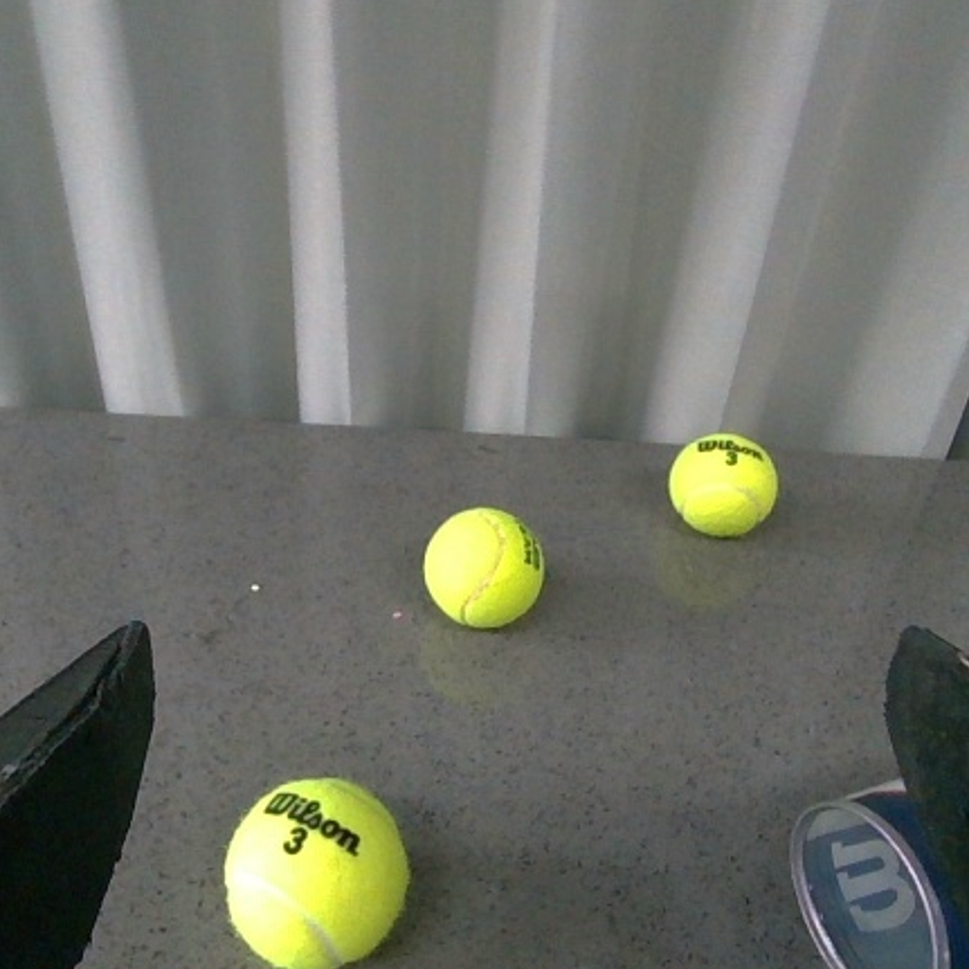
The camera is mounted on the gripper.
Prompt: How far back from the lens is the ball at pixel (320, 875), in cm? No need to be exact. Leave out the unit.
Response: 31

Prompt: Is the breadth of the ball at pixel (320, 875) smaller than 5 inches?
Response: yep

